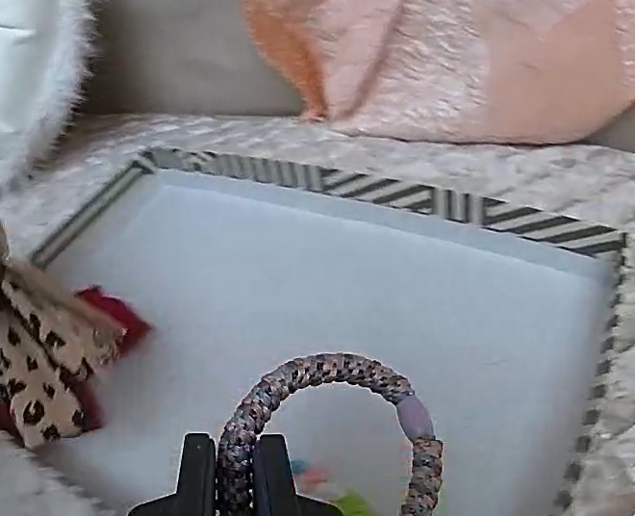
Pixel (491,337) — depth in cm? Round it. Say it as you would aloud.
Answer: twenty-eight centimetres
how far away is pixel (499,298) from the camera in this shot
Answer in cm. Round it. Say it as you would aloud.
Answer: thirty centimetres
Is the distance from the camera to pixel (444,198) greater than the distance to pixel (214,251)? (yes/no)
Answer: no
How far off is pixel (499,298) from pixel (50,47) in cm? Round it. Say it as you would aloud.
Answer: forty centimetres
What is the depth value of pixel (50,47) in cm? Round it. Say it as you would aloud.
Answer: forty-four centimetres
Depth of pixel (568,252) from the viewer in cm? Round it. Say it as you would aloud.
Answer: thirty centimetres
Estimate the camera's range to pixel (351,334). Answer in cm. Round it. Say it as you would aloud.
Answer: thirty centimetres
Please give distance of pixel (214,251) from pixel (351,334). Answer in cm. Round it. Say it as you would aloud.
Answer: twelve centimetres
